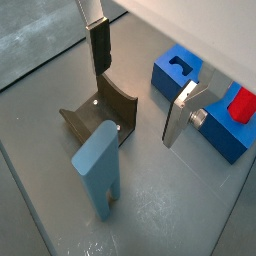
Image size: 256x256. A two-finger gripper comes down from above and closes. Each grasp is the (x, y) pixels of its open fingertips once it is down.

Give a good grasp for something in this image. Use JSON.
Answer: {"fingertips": [[68, 193], [120, 130]]}

